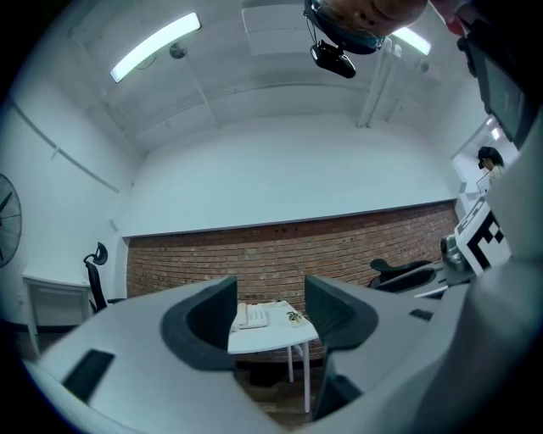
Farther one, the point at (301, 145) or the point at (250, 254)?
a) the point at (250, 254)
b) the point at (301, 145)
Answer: b)
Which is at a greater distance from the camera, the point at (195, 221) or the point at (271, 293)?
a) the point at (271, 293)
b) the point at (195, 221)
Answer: b)
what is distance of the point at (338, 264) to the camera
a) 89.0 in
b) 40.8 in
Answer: b)
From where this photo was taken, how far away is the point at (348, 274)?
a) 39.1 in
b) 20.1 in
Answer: a)
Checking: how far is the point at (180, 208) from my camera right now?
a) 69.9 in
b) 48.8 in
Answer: b)
